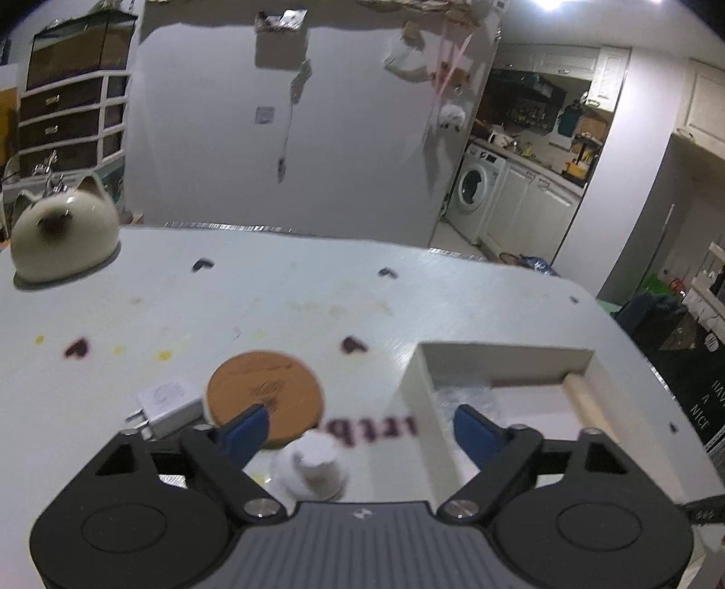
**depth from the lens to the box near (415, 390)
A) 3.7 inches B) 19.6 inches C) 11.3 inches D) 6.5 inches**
C

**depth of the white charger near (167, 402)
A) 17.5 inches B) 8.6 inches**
B

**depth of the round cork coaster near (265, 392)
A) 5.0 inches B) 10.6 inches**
B

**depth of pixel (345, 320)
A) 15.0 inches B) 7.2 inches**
A

